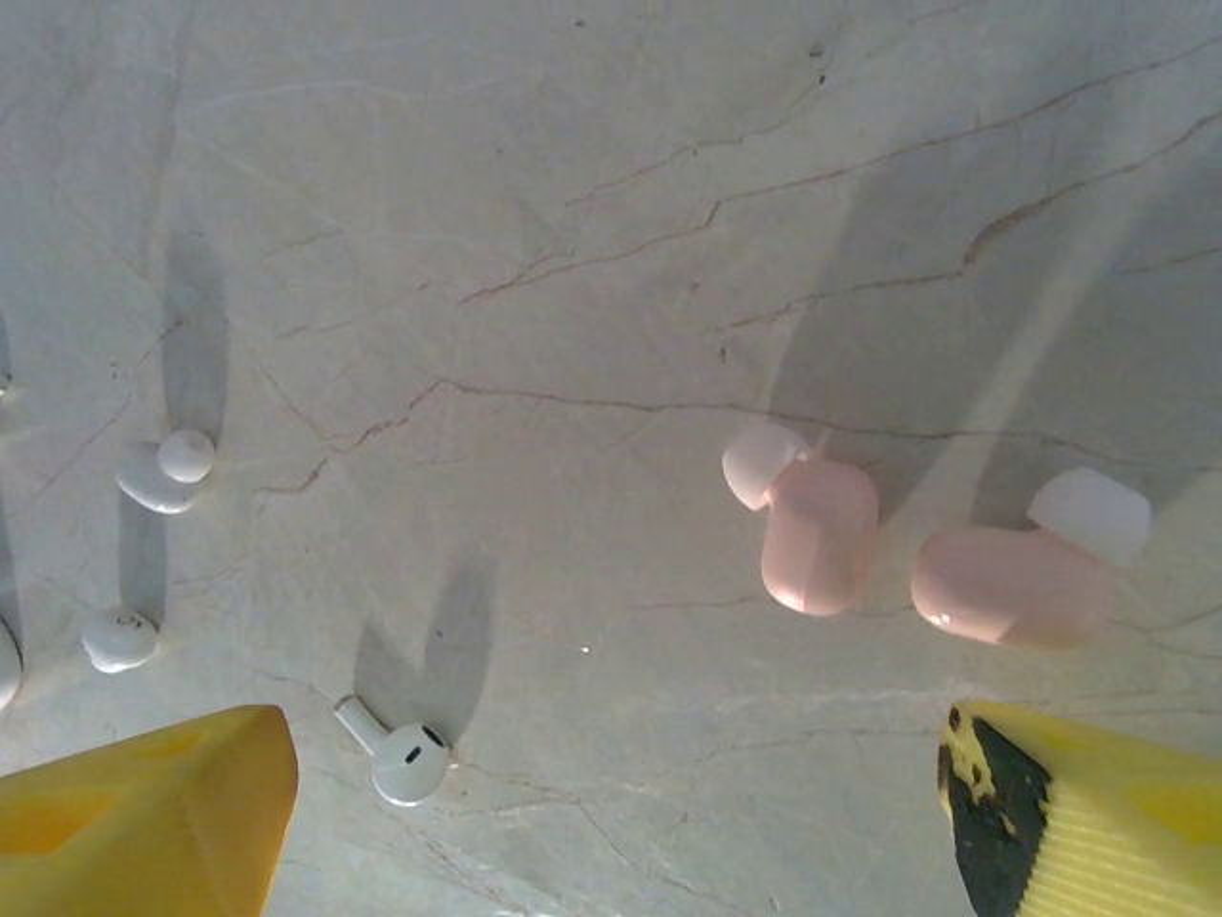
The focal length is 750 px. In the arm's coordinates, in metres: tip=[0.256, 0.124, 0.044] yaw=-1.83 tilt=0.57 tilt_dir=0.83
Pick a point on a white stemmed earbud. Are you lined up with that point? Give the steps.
White stemmed earbud: pixel (403, 755)
Spot straight below the gripper: (721, 635)
Gap right in the picture ≈ -0.067 m
Gap up in the picture ≈ -0.040 m
Picture right, in the arm's axes = (cos(yaw), sin(yaw)) = (cos(-1.83), sin(-1.83)) = (-0.256, -0.967)
Picture up, in the arm's axes = (-sin(yaw), cos(yaw)) = (0.967, -0.256)
Move = gap right · picture right + gap up · picture up = -0.067 · (-0.256, -0.967) + (-0.040) · (0.967, -0.256) = (-0.022, 0.075) m
Goal = tip + move = (0.256, 0.124) + (-0.022, 0.075) = (0.234, 0.199) m
Length of the move = √((-0.022)² + 0.075²) = 0.078 m
Lined up (within 0.02 m)? 0.078 ≥ 0.02, so no
